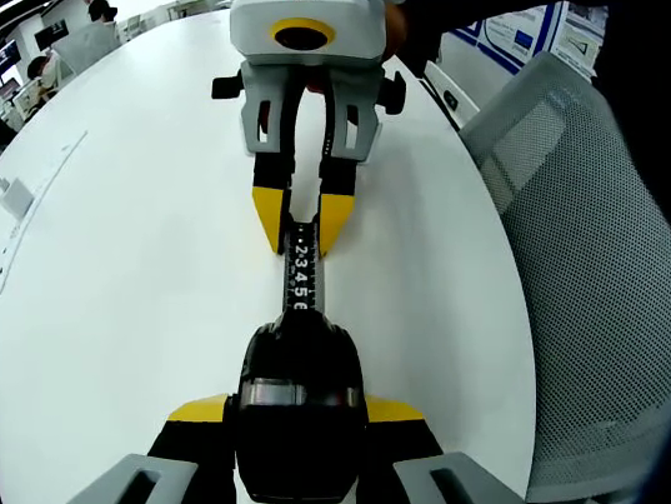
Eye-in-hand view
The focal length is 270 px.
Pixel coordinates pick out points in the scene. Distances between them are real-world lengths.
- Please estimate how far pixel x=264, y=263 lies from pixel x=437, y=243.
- Around 14 centimetres.
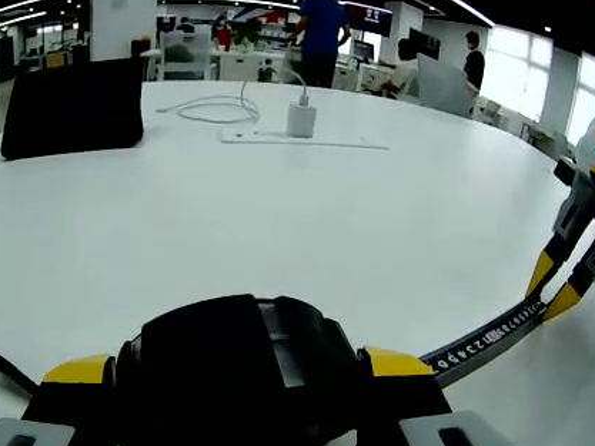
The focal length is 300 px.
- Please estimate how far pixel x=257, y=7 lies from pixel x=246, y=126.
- Around 634 centimetres.
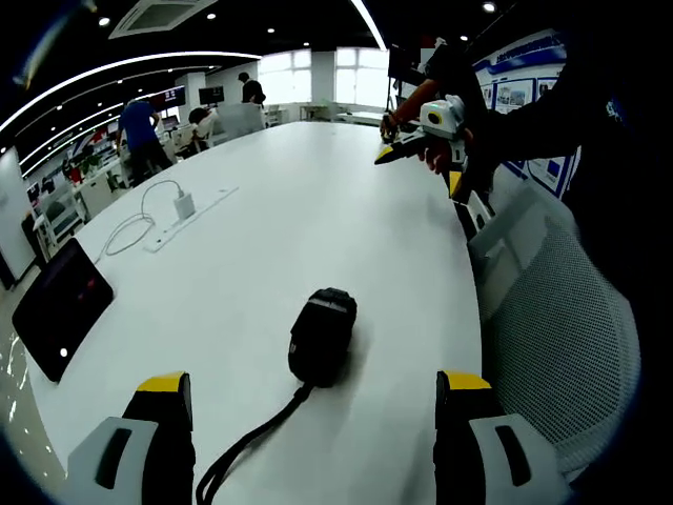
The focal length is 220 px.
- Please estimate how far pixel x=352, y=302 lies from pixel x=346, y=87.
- Around 578 centimetres.
